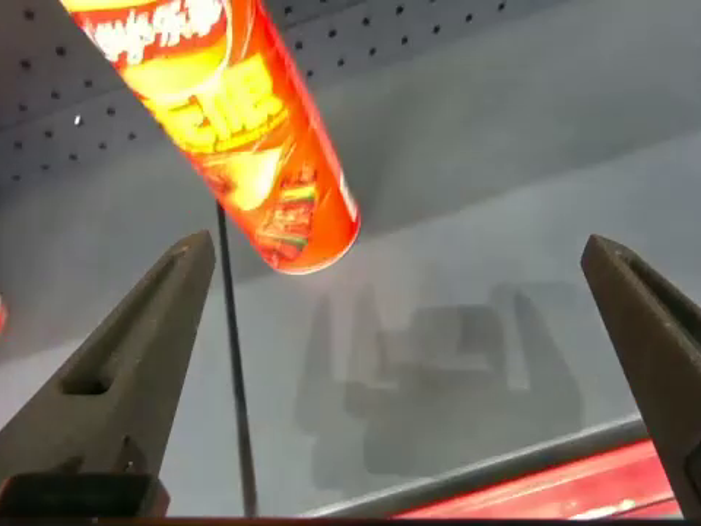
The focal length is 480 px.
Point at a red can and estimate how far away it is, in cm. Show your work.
Location: (243, 132)
Endpoints: (179, 146), (291, 57)
Apparent span = sqrt((291 - 179)**2 + (146 - 57)**2) = 143 px
True span ~ 6.0 cm
Distance from the camera = focal length * true span / apparent span = 480 * 6.0 / 143 = 20.1 cm
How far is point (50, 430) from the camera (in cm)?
6.9
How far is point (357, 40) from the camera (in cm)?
33.9
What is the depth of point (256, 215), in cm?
23.6
